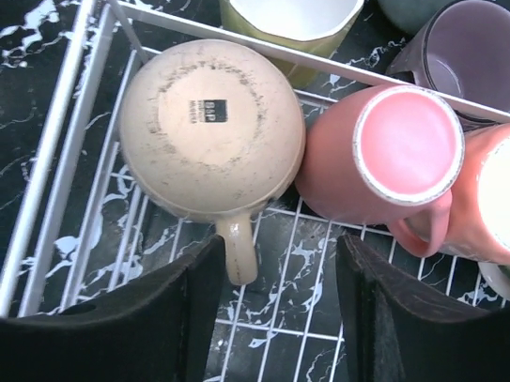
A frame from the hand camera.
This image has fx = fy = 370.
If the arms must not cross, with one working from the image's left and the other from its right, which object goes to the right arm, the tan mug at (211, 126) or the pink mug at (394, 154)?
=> The pink mug.
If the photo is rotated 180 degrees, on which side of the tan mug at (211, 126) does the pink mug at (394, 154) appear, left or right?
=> Left.
